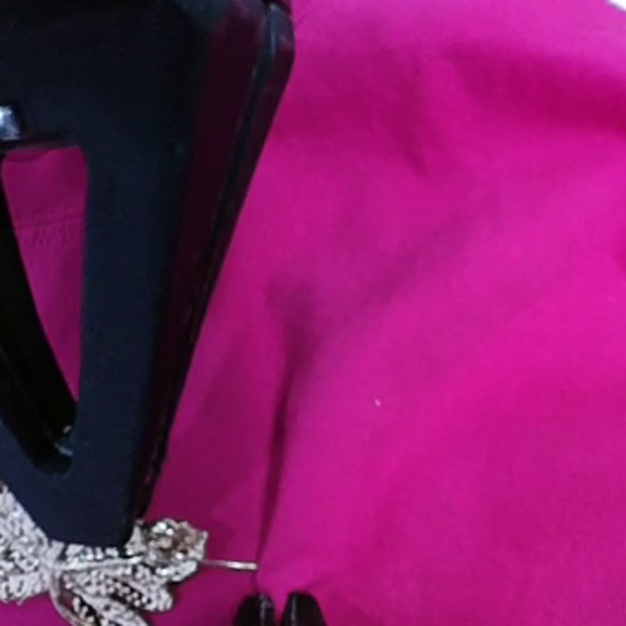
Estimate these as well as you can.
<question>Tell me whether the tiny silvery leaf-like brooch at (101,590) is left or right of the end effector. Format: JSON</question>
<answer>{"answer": "left"}</answer>
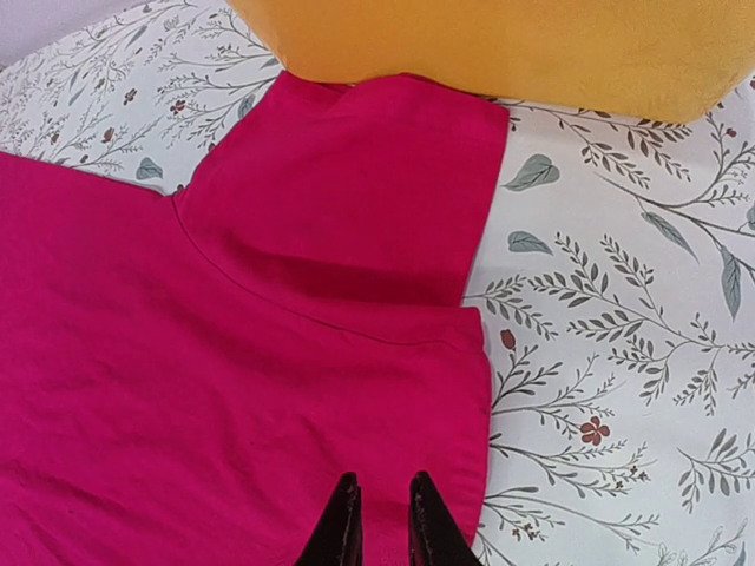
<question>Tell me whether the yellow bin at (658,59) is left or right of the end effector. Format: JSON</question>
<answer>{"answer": "right"}</answer>
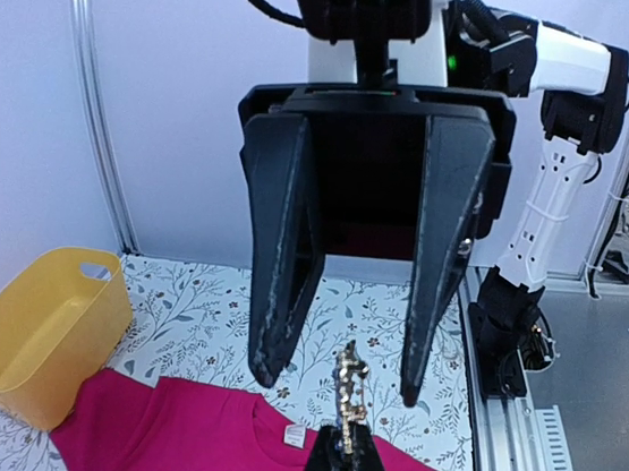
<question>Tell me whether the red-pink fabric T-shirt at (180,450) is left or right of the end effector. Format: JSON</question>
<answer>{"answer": "left"}</answer>
